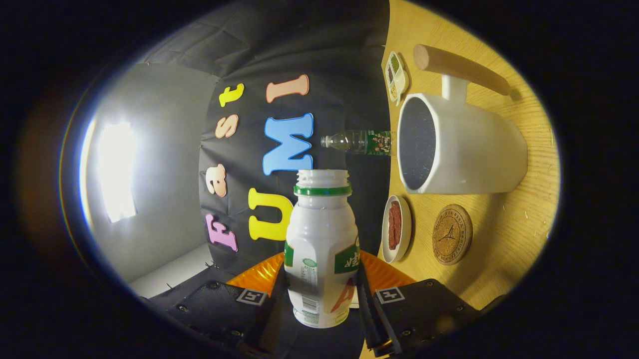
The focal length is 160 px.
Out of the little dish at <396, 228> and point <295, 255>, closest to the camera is point <295, 255>.
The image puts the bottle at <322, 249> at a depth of 90 millimeters.
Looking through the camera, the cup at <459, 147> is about 48 millimeters away.
